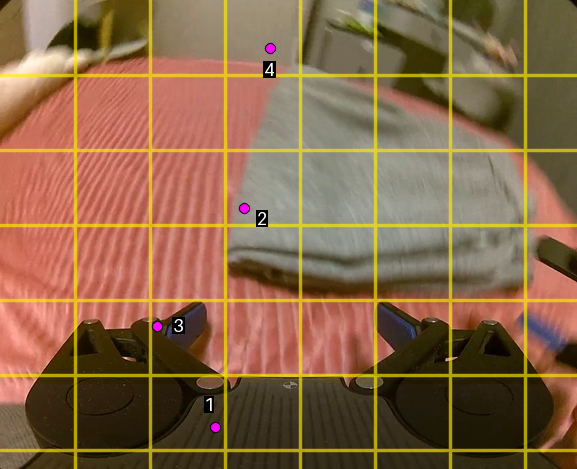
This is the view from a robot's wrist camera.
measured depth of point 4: 147.6cm
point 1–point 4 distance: 193.5cm
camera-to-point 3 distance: 9.3cm
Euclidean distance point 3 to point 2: 12.0cm
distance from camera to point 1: 4.6cm
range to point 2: 19.8cm
